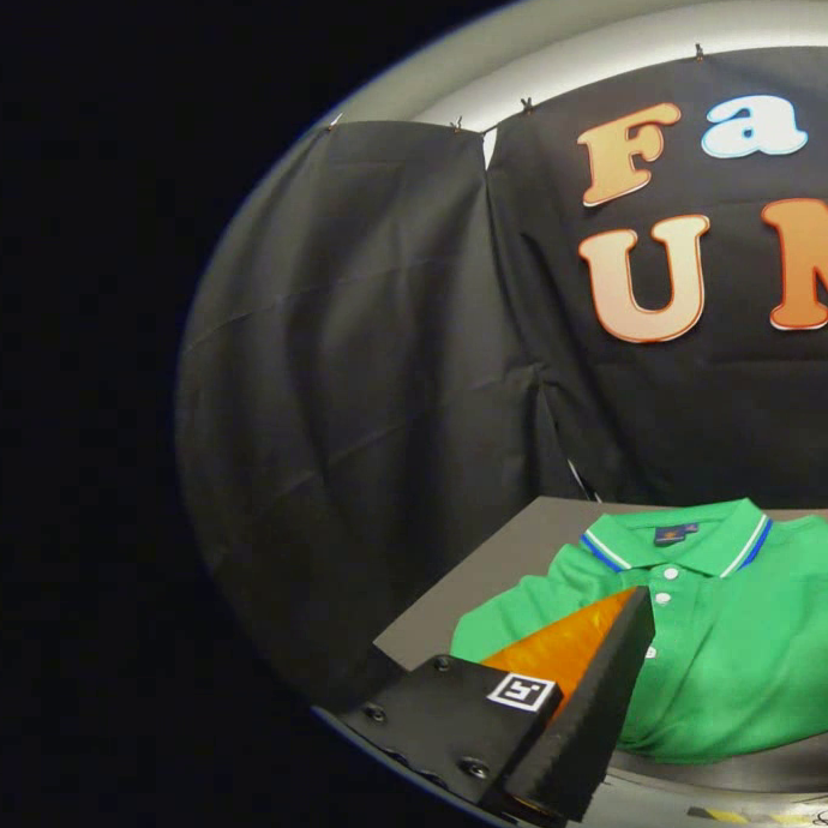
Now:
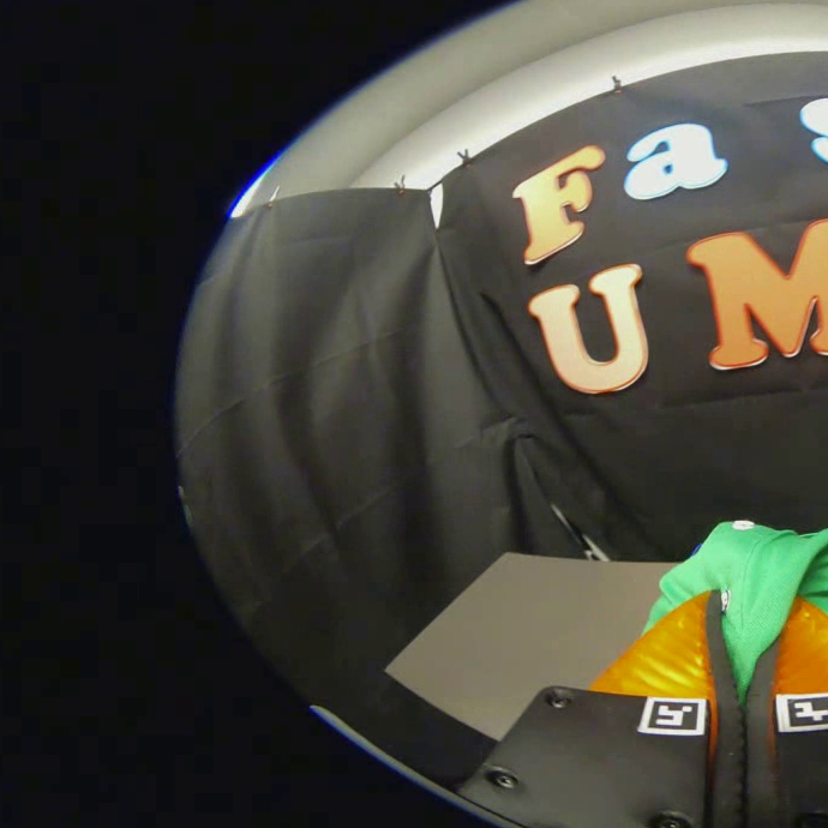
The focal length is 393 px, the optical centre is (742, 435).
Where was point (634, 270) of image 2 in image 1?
[702, 221]
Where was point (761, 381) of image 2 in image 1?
[815, 346]
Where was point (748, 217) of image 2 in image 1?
[824, 188]
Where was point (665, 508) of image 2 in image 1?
[689, 472]
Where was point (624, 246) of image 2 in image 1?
[693, 199]
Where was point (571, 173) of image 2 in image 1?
[644, 126]
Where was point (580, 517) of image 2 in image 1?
[594, 475]
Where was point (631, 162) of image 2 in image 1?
[710, 122]
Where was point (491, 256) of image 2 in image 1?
[542, 198]
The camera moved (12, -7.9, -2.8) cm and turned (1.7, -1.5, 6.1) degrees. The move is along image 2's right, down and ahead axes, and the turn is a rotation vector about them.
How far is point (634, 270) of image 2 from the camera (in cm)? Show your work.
Match in image 1: (702, 221)
Lens distortion: too large to triangulate
Estimated depth ≈ 81.7 cm
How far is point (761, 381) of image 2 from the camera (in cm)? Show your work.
Match in image 1: (815, 346)
Lens distortion: too large to triangulate
Estimated depth ≈ 88.2 cm
